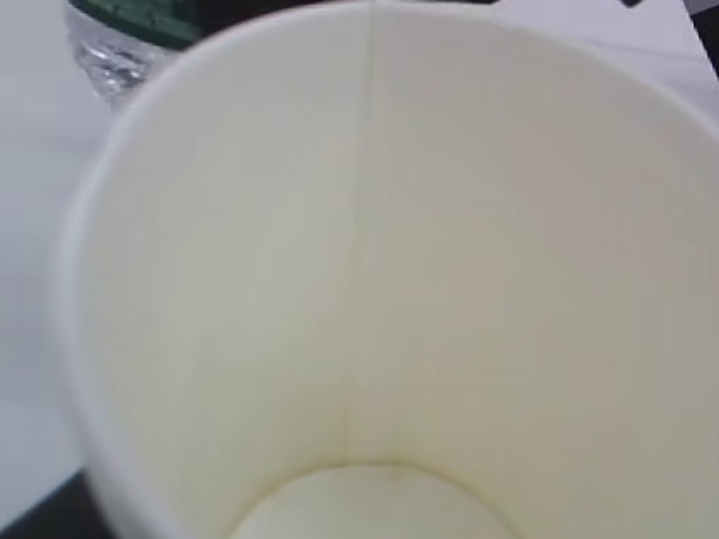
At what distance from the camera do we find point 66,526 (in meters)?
0.08

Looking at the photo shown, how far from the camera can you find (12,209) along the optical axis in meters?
0.27

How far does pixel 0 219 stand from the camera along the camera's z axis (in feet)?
0.89

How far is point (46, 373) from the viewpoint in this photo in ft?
0.74

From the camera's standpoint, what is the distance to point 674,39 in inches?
16.76

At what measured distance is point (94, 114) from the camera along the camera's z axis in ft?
1.05

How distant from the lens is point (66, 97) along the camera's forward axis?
329mm
